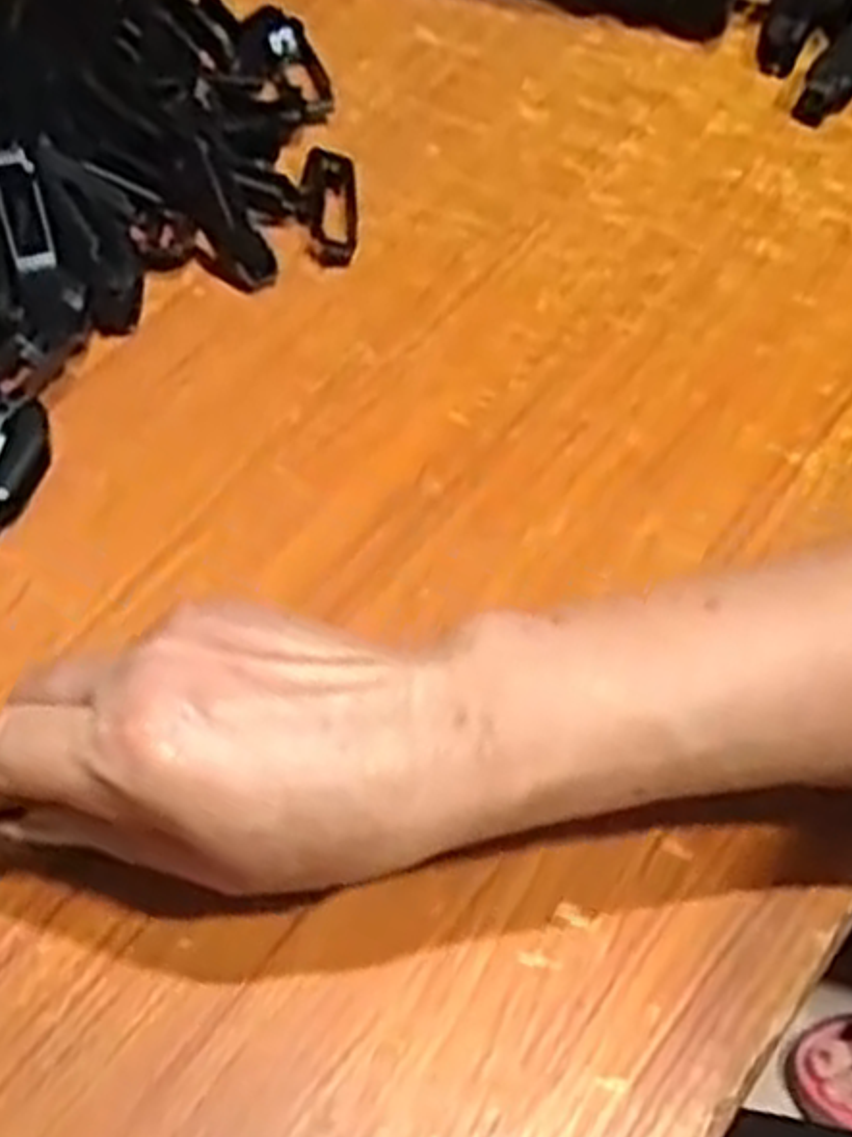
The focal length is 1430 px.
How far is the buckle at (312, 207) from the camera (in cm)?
54.7
